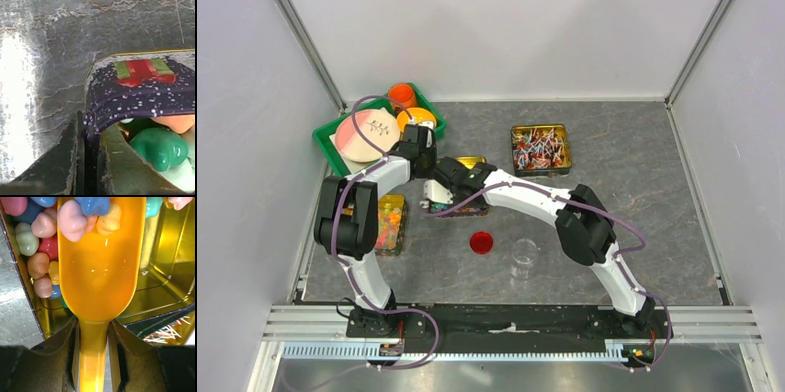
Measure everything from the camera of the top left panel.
depth from camera for the surface at (x=93, y=152)
(in m) Answer: approximately 0.102 metres
Tell which is farther away: the surface at (x=141, y=79) or the surface at (x=8, y=156). Answer: the surface at (x=8, y=156)
whats closer to the camera the surface at (x=172, y=70) or the surface at (x=5, y=139) Answer: the surface at (x=172, y=70)
is the surface at (x=185, y=172) closer than 0.08 metres to the camera
(yes/no) Answer: no
Depth to the surface at (x=110, y=129), please. (in m) Answer: approximately 0.121 metres
Taking depth into account, what's the distance between the surface at (x=172, y=70) and the surface at (x=141, y=79)? (in m) Answer: approximately 0.012 metres
Please give distance of the surface at (x=8, y=156) from the surface at (x=185, y=172). (in m) Answer: approximately 0.086 metres
